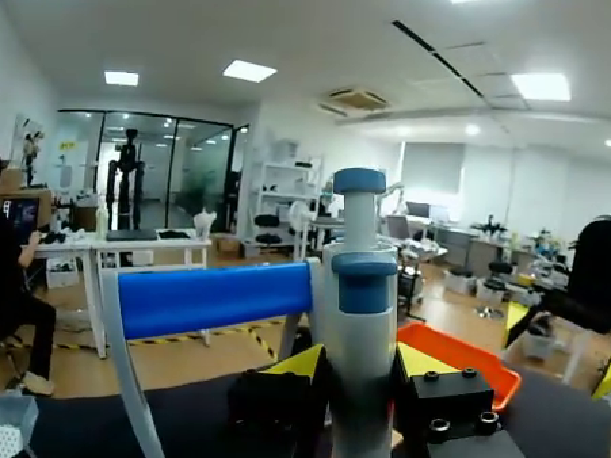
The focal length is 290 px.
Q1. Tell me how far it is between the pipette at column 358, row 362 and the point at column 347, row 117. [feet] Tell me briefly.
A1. About 18.4 ft, straight-line.

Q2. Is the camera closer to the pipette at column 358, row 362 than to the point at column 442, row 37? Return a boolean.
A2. True

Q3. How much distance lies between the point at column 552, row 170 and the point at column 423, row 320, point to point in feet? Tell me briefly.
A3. About 12.2 ft apart.

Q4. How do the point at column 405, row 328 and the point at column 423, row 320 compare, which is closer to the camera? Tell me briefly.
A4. Closer: the point at column 405, row 328

